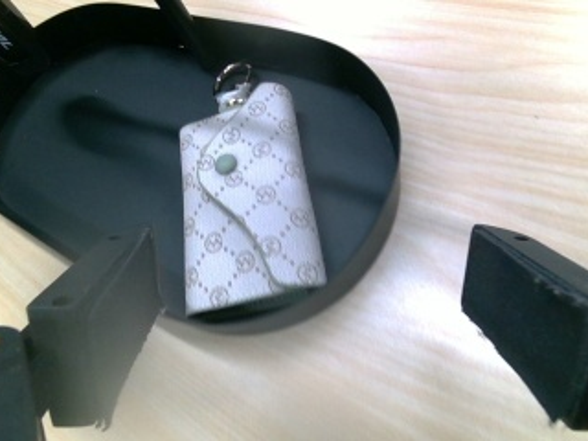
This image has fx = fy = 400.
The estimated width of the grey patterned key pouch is 2 inches.
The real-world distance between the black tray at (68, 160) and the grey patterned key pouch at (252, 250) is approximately 6 inches.
